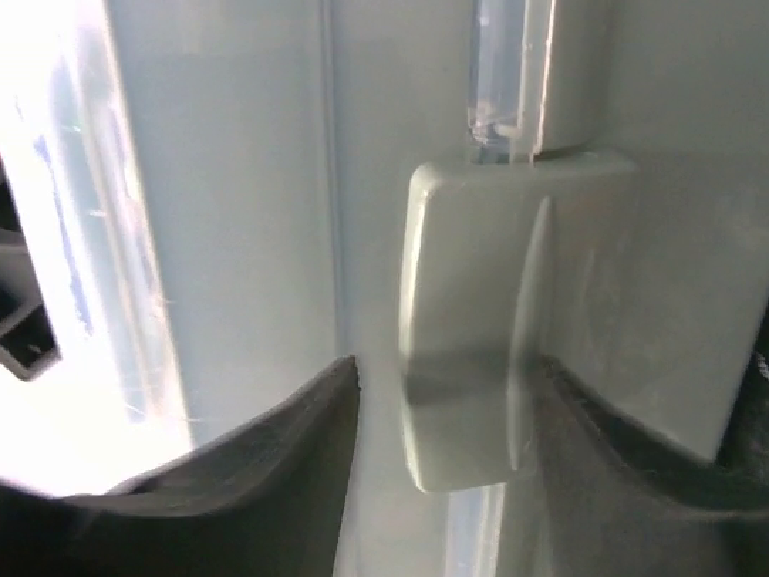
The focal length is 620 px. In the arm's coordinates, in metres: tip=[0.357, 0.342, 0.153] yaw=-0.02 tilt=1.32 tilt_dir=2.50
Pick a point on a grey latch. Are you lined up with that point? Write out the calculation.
Grey latch: at (475, 326)
Spot straight below the gripper: (425, 359)
Error right in the image ≈ 0.009 m
Error up in the image ≈ 0.010 m
Image right, in the arm's axes = (cos(yaw), sin(yaw)) = (cos(-0.02), sin(-0.02)) = (1.000, -0.020)
Image up, in the arm's axes = (-sin(yaw), cos(yaw)) = (0.020, 1.000)
Move = error right × image right + error up × image up = 0.009 × (1.000, -0.020) + 0.010 × (0.020, 1.000) = (0.009, 0.010) m
New position = tip + move = (0.357, 0.342) + (0.009, 0.010) = (0.366, 0.352) m
Distance to move = √(0.009² + 0.010²) = 0.013 m
Lined up (within 0.02 m)? 0.013 < 0.02, so yes
